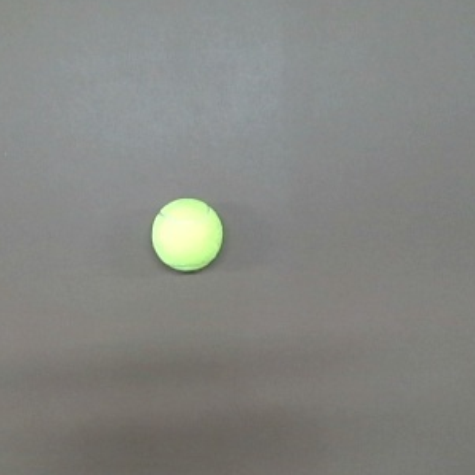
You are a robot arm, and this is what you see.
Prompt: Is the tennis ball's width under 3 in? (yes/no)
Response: Yes

